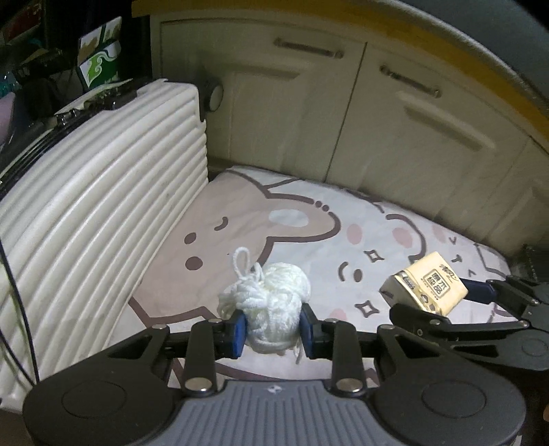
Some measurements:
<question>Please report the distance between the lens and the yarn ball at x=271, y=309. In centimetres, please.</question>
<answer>13 centimetres</answer>
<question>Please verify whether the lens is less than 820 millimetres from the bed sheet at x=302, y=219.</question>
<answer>yep</answer>
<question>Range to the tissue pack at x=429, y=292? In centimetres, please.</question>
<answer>17 centimetres</answer>
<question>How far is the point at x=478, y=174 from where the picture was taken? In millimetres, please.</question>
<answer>365 millimetres</answer>
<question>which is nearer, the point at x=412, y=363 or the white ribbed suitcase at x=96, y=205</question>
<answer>the point at x=412, y=363</answer>
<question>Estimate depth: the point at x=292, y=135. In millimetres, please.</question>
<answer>434 millimetres</answer>
